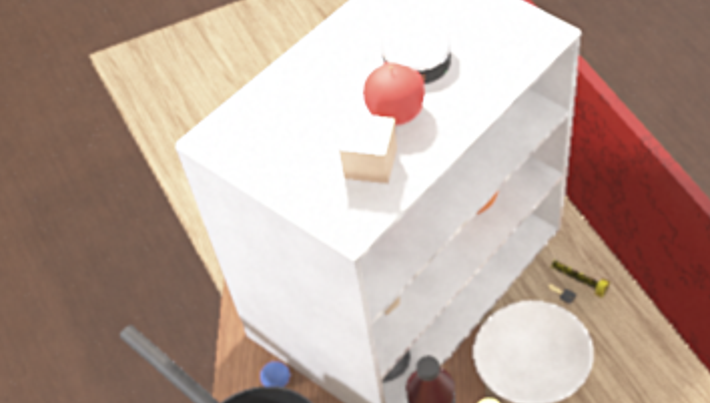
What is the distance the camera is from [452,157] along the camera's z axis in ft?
3.954

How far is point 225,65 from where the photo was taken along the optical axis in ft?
6.365

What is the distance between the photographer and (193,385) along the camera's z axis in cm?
142.7

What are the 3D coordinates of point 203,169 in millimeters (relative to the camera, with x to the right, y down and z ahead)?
(-169, -35, 1242)

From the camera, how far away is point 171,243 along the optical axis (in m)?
2.887

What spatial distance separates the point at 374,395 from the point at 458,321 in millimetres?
218

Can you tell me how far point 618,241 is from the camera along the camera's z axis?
1832mm

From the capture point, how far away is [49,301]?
9.222 ft

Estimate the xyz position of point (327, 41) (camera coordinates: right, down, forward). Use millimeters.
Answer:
(-31, -200, 1339)

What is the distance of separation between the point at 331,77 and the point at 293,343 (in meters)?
0.390

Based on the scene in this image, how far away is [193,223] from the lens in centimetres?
172.8

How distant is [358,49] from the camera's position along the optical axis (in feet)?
4.350

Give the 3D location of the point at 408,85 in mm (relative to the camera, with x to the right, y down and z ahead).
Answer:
(61, -132, 1195)

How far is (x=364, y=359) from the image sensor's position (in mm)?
1323
